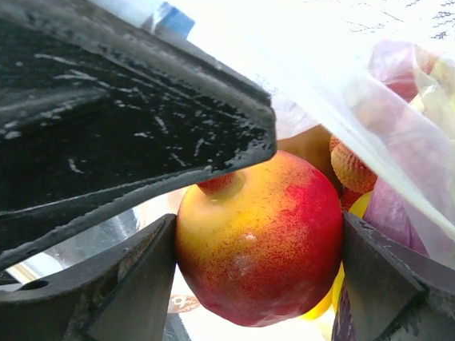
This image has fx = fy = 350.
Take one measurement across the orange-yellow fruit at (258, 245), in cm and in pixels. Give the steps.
Actual size ~ 6.2 cm
Opposite edges: (184, 276), (341, 212)
Apparent size = sqrt((341 - 184)**2 + (276 - 212)**2) = 170 px
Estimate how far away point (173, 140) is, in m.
0.068
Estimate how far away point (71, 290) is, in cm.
6.8
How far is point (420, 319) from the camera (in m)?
0.072
